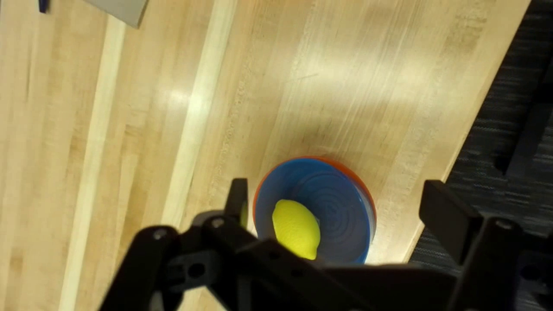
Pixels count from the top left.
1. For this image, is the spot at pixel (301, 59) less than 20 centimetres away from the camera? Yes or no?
no
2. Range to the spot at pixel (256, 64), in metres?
0.351 metres.
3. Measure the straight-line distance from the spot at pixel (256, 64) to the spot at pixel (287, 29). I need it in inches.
approx 1.9 inches
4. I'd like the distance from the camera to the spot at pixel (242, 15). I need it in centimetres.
Roughly 34.7 centimetres from the viewpoint.
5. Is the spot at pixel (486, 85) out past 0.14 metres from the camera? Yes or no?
yes
